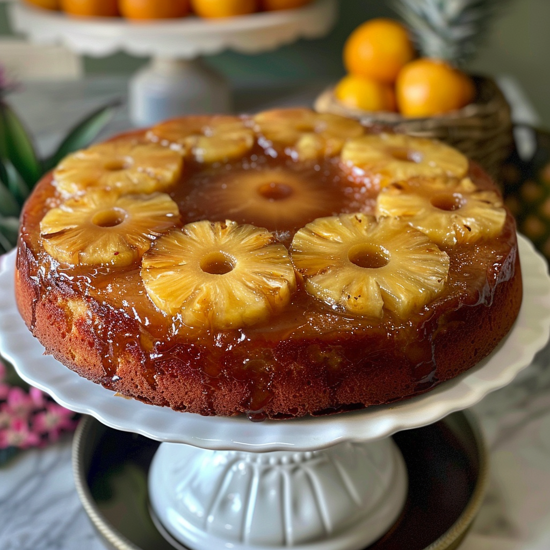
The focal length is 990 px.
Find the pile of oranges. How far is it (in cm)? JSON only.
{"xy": [398, 74], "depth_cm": 95.7}
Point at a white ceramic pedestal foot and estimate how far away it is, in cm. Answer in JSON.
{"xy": [176, 91], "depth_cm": 109.3}
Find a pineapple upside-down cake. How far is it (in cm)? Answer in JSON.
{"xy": [266, 262], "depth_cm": 56.7}
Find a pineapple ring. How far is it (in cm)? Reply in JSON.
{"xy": [369, 265], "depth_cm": 58.4}
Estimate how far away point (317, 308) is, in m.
0.561
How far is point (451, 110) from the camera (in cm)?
90.7
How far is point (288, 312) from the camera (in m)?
0.559
